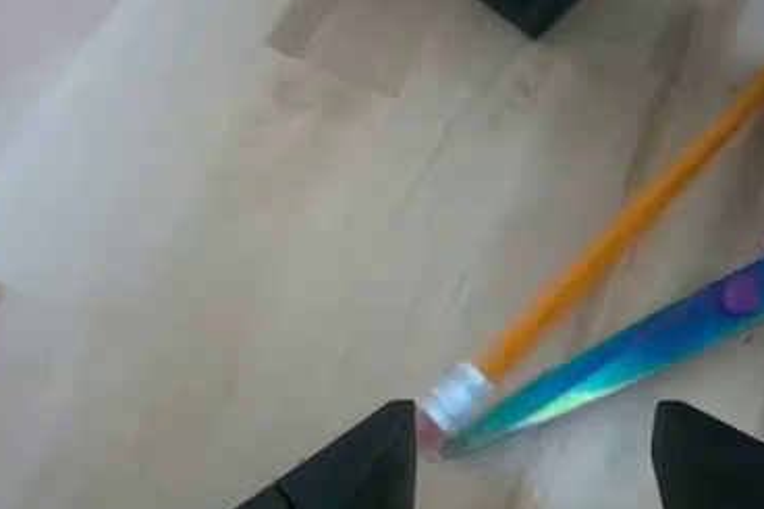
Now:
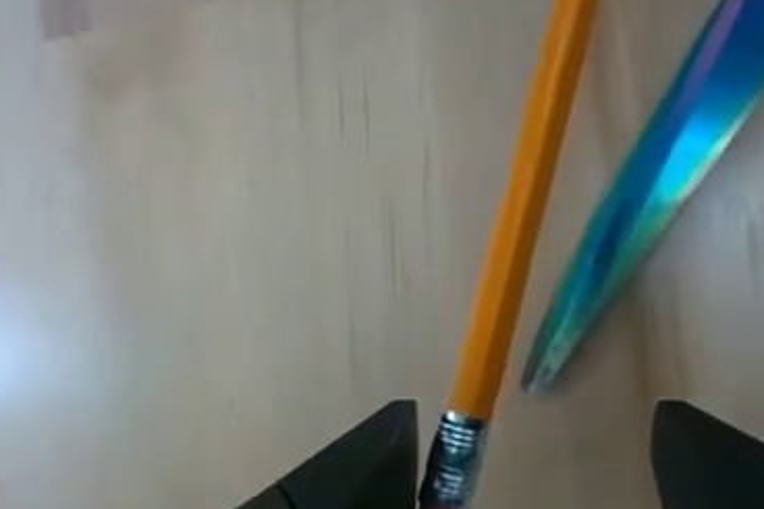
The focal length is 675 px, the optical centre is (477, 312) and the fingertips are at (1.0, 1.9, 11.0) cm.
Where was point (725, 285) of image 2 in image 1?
[582, 468]
